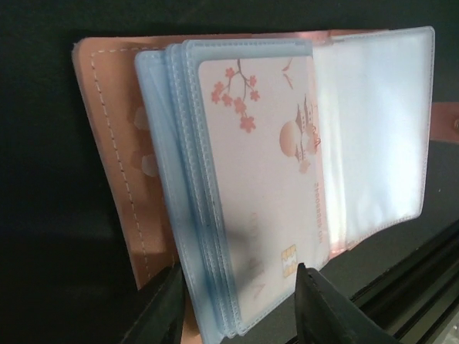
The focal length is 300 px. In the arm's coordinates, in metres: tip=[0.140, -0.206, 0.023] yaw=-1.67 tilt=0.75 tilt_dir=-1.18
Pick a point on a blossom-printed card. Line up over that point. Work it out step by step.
Blossom-printed card: at (261, 108)
Where the gripper would land: (240, 282)
Error right in the image ~ 0.007 m
Error up in the image ~ 0.055 m
Image right, in the arm's axes = (cos(yaw), sin(yaw)) = (cos(-1.67), sin(-1.67)) = (-0.099, -0.995)
Image up, in the arm's axes = (-sin(yaw), cos(yaw)) = (0.995, -0.099)
Move = error right * image right + error up * image up = 0.007 * (-0.099, -0.995) + 0.055 * (0.995, -0.099) = (0.054, -0.012) m
Goal = tip + move = (0.140, -0.206) + (0.054, -0.012) = (0.194, -0.218) m
Distance to move = sqrt(0.054**2 + (-0.012)**2) = 0.055 m
Lined up already (within 0.02 m)? 0.055 >= 0.02, so no
